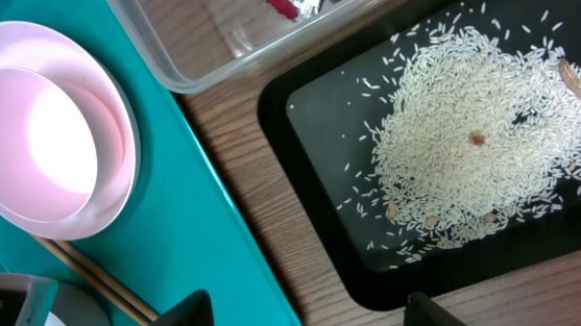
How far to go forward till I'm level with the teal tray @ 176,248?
Around 0.19 m to go.

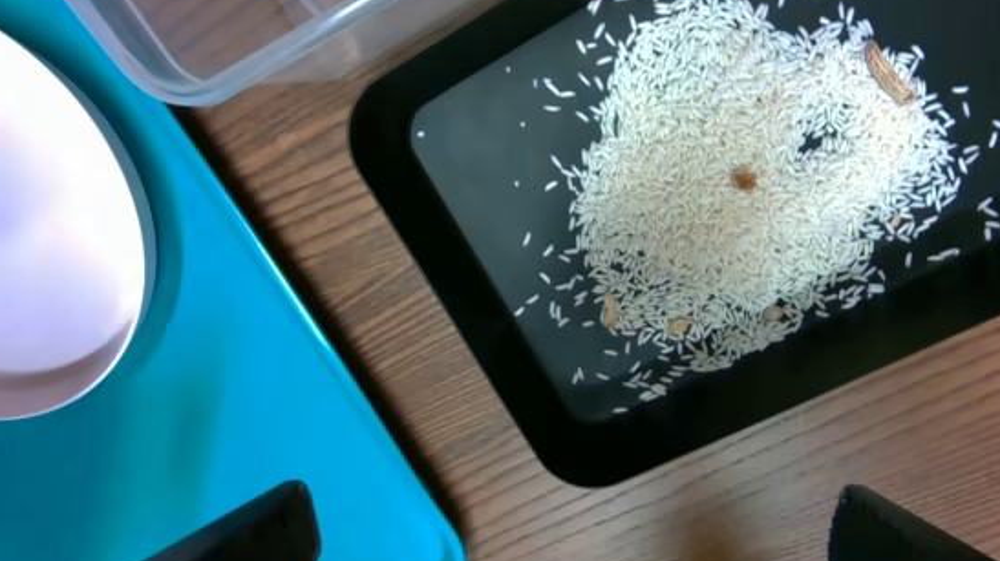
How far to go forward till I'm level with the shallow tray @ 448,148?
Around 0.19 m to go.

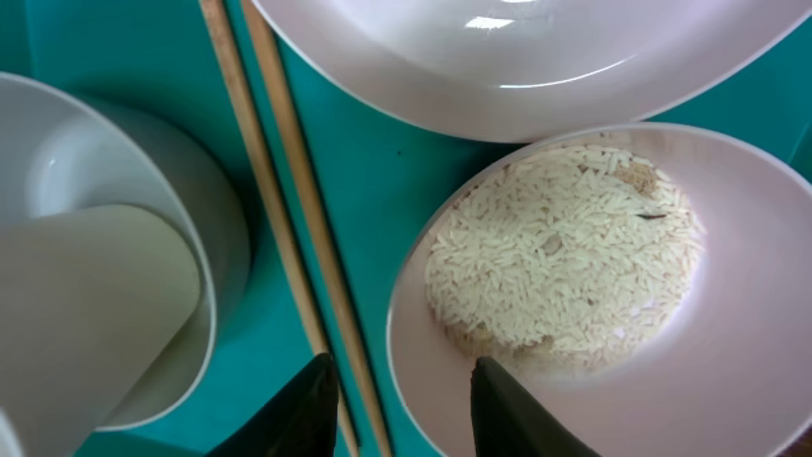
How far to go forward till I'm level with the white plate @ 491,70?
Around 0.06 m to go.

